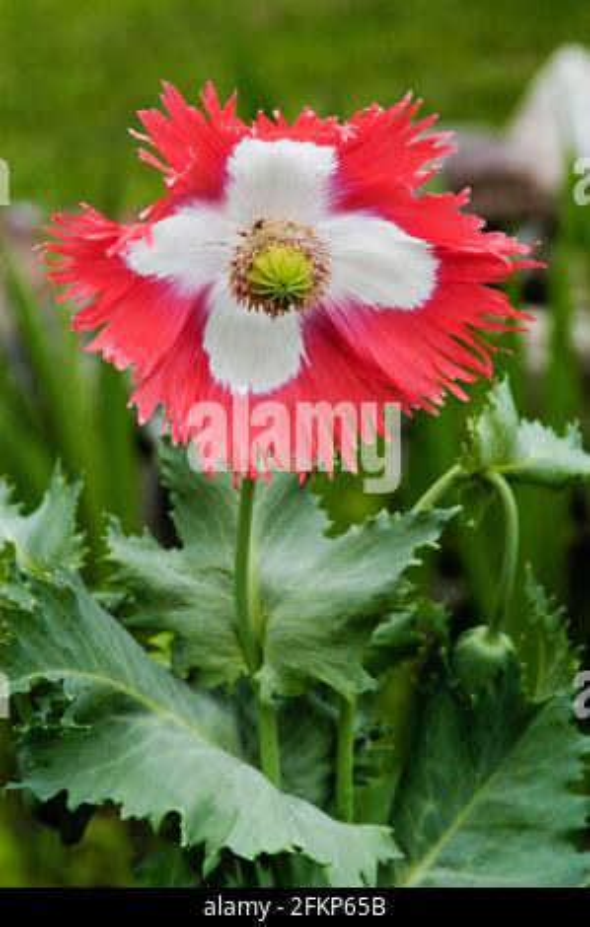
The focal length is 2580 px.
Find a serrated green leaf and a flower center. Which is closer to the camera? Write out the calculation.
Serrated green leaf: pixel (287, 582), depth ≈ 59.8 cm
Flower center: pixel (279, 267), depth ≈ 53.5 cm
Comparison: 53.5 < 59.8
Closer to the camera: flower center
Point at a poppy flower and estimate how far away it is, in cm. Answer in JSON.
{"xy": [289, 267], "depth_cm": 53.6}
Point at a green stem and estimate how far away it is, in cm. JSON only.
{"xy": [251, 634], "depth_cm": 58.1}
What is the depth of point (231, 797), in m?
0.555
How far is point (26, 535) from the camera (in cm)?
64.1
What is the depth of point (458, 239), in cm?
53.4
